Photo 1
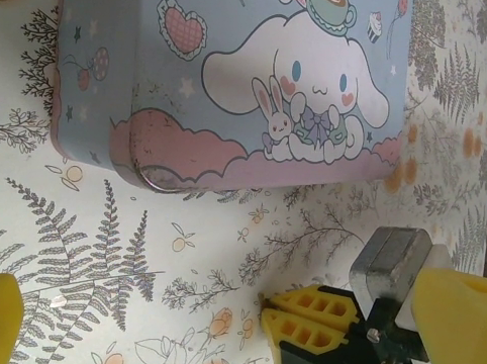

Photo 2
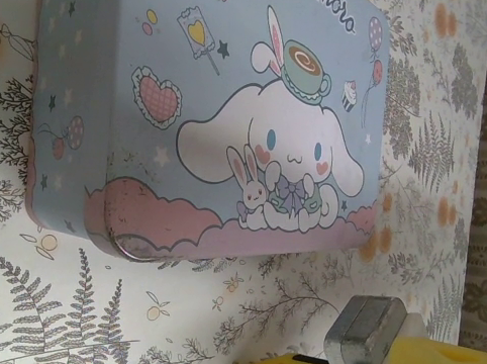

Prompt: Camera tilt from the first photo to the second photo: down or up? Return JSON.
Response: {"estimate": "up"}

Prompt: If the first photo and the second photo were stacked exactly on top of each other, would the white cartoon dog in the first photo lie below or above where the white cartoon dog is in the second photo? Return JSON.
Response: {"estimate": "above"}

